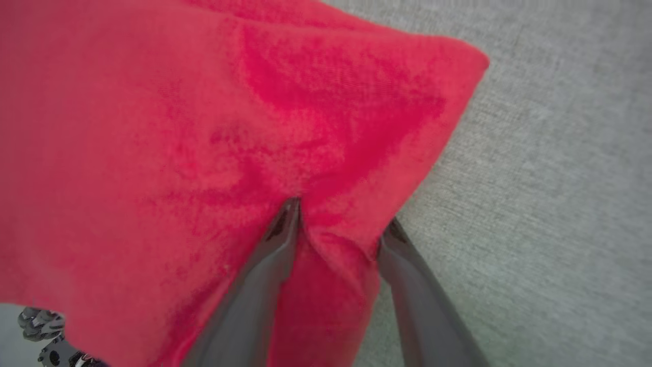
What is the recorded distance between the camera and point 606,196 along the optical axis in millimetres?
79
